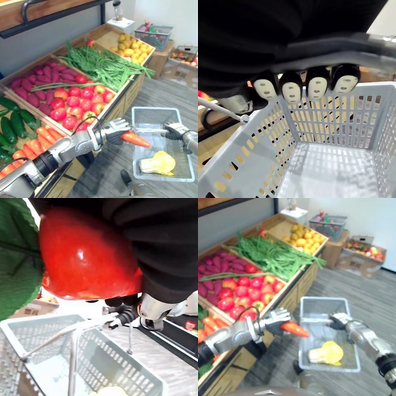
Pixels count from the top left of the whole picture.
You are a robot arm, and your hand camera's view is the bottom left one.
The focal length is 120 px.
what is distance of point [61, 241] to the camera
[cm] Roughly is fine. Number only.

6

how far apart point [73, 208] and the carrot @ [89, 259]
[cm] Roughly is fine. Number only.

3

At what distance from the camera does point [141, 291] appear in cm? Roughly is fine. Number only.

11

